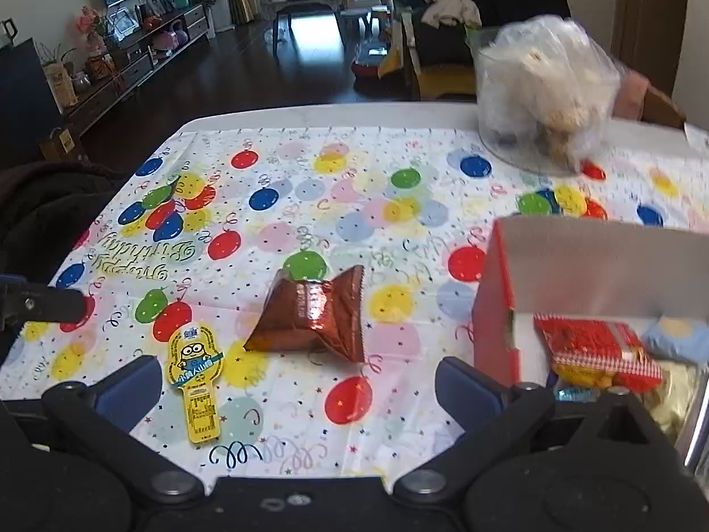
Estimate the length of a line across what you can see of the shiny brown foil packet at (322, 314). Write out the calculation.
True size ~ 8.2 cm
Edge pixels: (261, 315), (360, 314)
Size in the image = sqrt((360 - 261)**2 + (315 - 314)**2) = 99 px
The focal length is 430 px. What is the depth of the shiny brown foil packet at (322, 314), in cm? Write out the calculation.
Distance from the camera = focal length * true size / size in the image = 430 * 8.2 / 99 = 35.6 cm
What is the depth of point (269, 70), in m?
2.983
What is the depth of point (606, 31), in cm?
152.6
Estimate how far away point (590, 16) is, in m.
1.509
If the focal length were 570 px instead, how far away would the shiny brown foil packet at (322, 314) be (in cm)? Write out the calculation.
Distance from the camera = focal length * true size / size in the image = 570 * 8.2 / 99 = 47.2 cm
